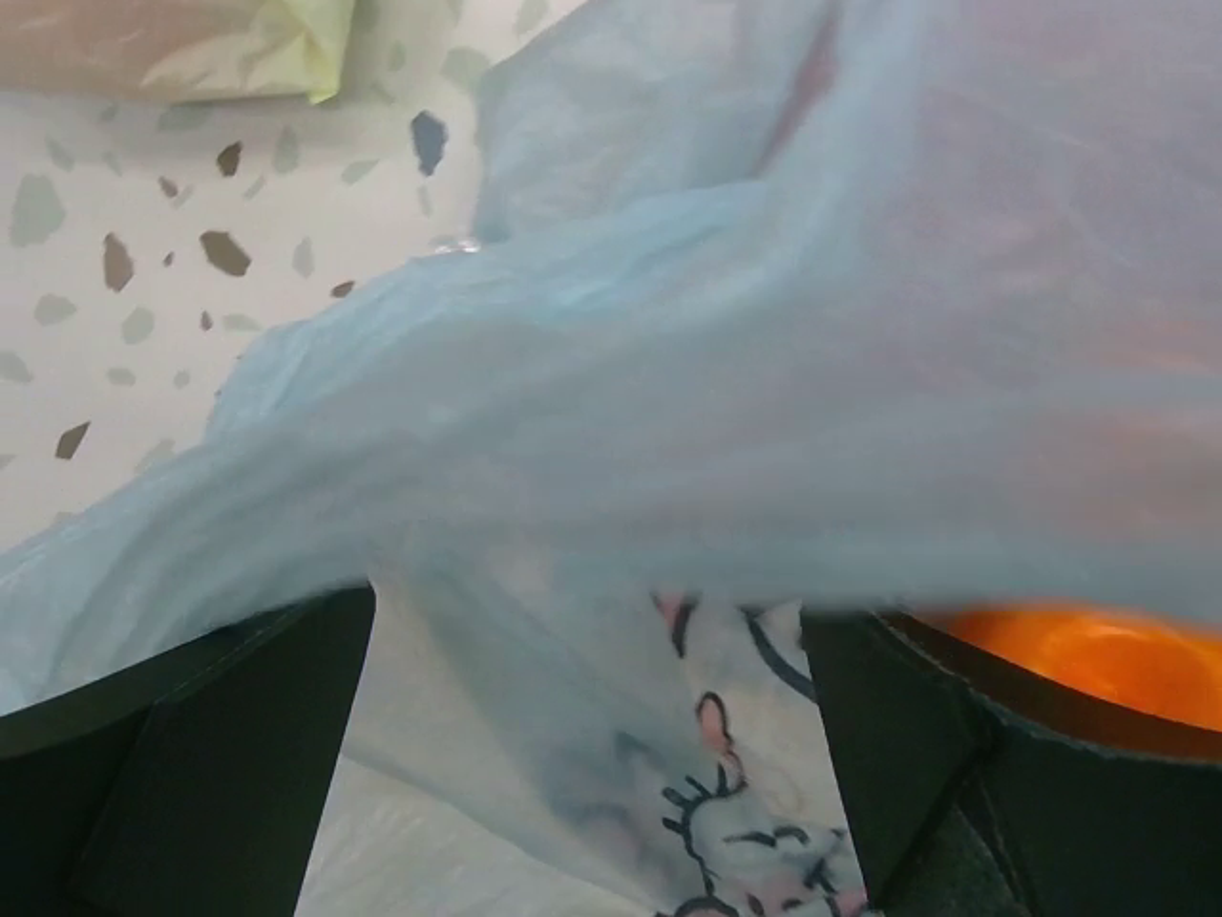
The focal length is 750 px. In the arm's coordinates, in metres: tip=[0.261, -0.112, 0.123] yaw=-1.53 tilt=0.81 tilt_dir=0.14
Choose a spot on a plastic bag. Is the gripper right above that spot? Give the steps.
Plastic bag: at (146, 48)
Spot straight below the gripper: (623, 530)
Offset right in the picture ≈ -0.130 m
Offset up in the picture ≈ 0.137 m
Picture right, in the arm's axes = (cos(yaw), sin(yaw)) = (cos(-1.53), sin(-1.53)) = (0.041, -0.999)
Picture up, in the arm's axes = (-sin(yaw), cos(yaw)) = (0.999, 0.041)
Move = offset right × picture right + offset up × picture up = -0.130 × (0.041, -0.999) + 0.137 × (0.999, 0.041) = (0.132, 0.135) m
Target = tip + move = (0.261, -0.112) + (0.132, 0.135) = (0.393, 0.023) m
Length of the move = √(0.132² + 0.135²) = 0.189 m
Lined up (within 0.02 m)? 0.189 ≥ 0.02, so no
